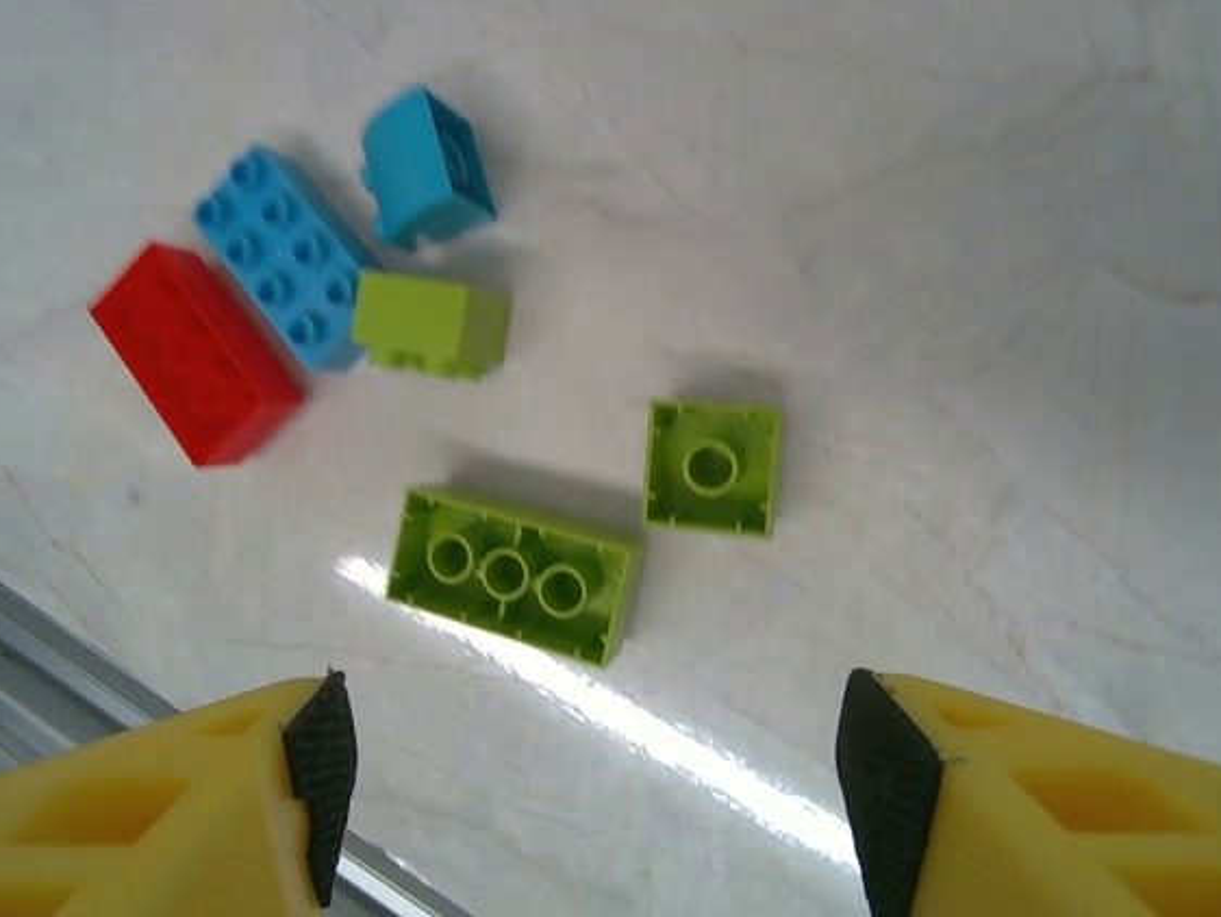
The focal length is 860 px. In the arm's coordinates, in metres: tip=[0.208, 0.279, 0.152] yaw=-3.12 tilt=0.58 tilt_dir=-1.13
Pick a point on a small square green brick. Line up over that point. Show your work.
Small square green brick: at (713, 466)
Spot straight below the gripper: (728, 562)
Offset right in the picture ≈ -0.001 m
Offset up in the picture ≈ 0.025 m
Picture right, in the arm's axes = (cos(yaw), sin(yaw)) = (cos(-3.12), sin(-3.12)) = (-1.000, -0.022)
Picture up, in the arm's axes = (-sin(yaw), cos(yaw)) = (0.022, -1.000)
Move = offset right × picture right + offset up × picture up = -0.001 × (-1.000, -0.022) + 0.025 × (0.022, -1.000) = (0.002, -0.025) m
Goal = tip + move = (0.208, 0.279) + (0.002, -0.025) = (0.210, 0.254) m
Length of the move = √(0.002² + (-0.025)²) = 0.025 m
Lined up before the move (within 0.02 m)? 0.025 ≥ 0.02, so no
